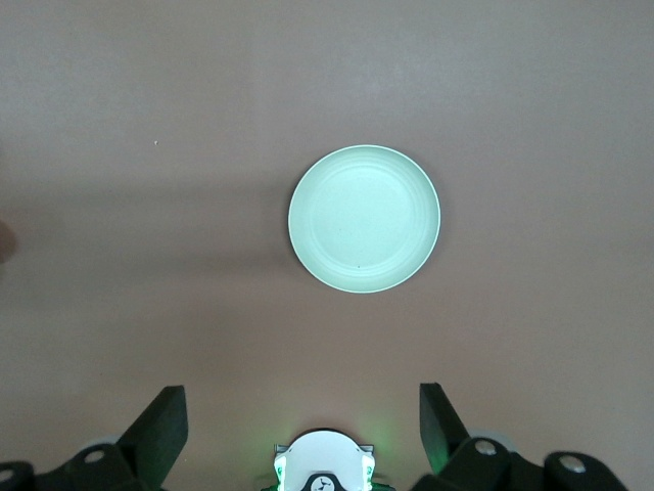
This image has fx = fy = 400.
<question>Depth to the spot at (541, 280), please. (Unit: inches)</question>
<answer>25.1</answer>
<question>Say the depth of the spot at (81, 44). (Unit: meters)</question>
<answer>0.540</answer>
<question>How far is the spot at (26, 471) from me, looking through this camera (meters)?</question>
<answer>0.097</answer>
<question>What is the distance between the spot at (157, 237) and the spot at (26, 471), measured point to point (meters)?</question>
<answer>0.565</answer>
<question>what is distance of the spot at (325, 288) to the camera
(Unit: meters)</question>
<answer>0.645</answer>
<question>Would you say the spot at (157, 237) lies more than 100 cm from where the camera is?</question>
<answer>no</answer>
